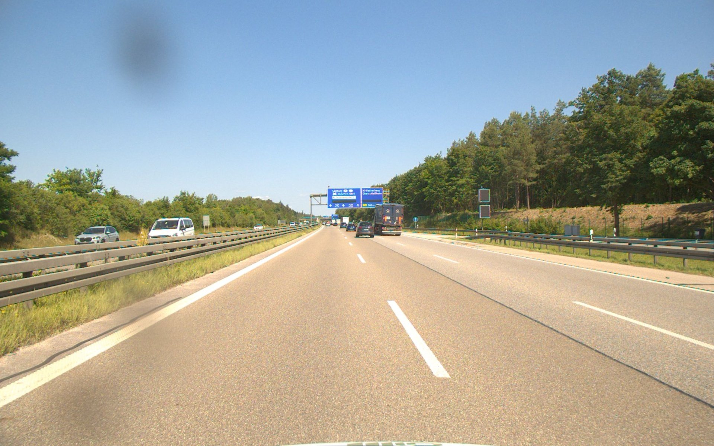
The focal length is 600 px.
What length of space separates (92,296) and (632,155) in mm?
57015

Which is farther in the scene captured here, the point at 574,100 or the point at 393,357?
the point at 574,100

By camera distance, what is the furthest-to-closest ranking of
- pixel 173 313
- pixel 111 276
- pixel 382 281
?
1. pixel 382 281
2. pixel 111 276
3. pixel 173 313

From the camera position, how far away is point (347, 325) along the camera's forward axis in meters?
9.01

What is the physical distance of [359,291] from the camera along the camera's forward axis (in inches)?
523

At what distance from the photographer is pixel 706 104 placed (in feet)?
158

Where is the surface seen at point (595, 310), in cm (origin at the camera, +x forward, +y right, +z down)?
(1052, 408, 153)

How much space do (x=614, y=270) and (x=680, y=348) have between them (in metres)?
12.6

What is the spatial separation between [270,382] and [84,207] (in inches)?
3144

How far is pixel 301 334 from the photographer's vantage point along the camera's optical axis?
26.9ft

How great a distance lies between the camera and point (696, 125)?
48.1 metres

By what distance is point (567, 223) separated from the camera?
75.9 m

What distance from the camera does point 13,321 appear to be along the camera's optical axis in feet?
24.0

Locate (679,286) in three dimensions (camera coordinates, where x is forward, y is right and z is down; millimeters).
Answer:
(14721, 7753, 1573)

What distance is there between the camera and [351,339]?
784 centimetres

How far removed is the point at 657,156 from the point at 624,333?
48.2 metres

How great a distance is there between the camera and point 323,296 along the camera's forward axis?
1234 cm

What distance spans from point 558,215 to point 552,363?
7696 cm

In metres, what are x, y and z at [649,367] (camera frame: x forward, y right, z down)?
(6.42, 3.06, 1.51)

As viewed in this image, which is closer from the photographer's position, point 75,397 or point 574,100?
point 75,397

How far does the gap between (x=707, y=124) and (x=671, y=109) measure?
151 inches

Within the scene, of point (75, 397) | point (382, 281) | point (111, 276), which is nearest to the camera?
point (75, 397)

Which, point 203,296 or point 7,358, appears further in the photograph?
point 203,296
